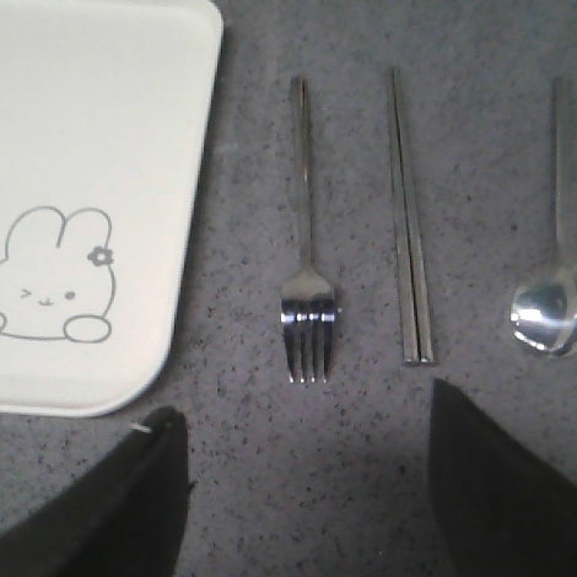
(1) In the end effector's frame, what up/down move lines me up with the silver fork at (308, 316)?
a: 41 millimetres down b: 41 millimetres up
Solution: a
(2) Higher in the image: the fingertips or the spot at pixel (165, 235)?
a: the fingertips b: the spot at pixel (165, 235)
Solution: b
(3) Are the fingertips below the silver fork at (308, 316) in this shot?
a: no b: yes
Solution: b
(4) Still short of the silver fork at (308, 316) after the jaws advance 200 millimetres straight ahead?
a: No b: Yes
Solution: a
